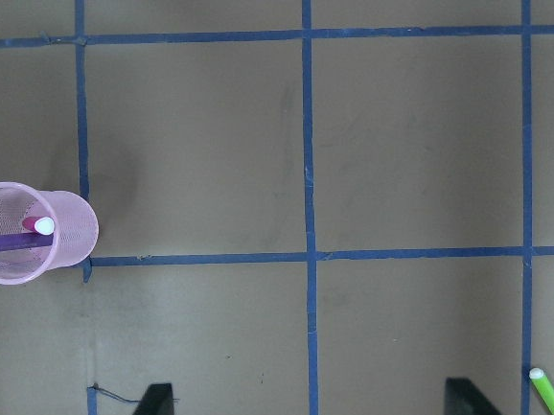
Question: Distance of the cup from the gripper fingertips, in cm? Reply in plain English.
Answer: Around 32.5 cm to the cup.

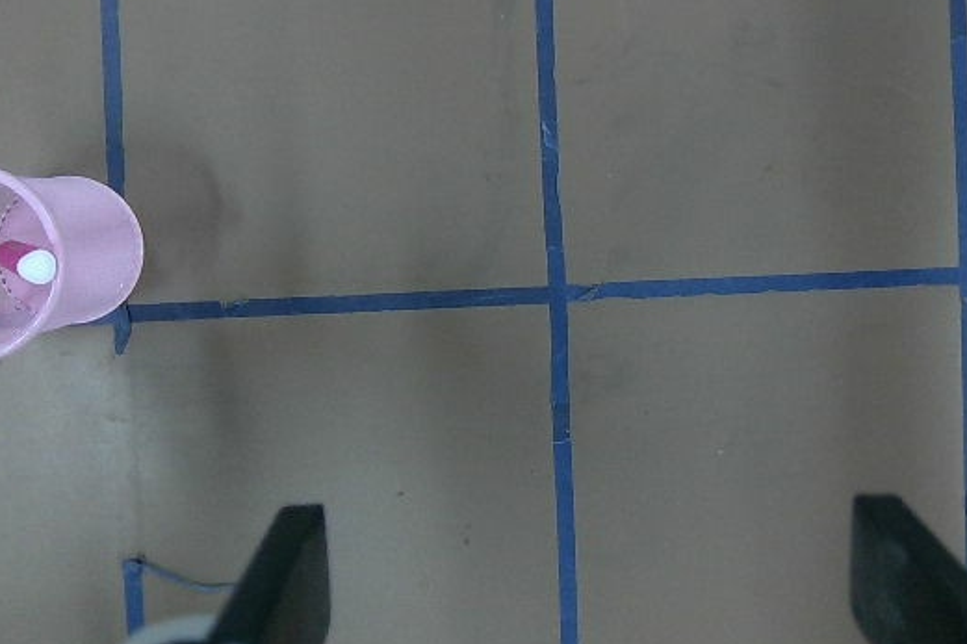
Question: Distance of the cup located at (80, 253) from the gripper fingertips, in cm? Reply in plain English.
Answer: Around 32.8 cm to the cup located at (80, 253).

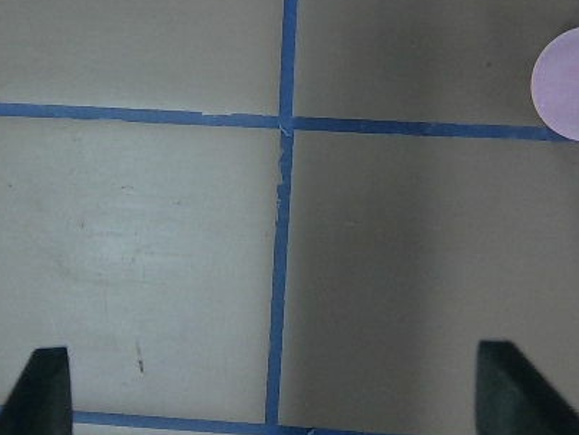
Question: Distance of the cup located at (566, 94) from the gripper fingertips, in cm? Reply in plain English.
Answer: Around 34.2 cm to the cup located at (566, 94).

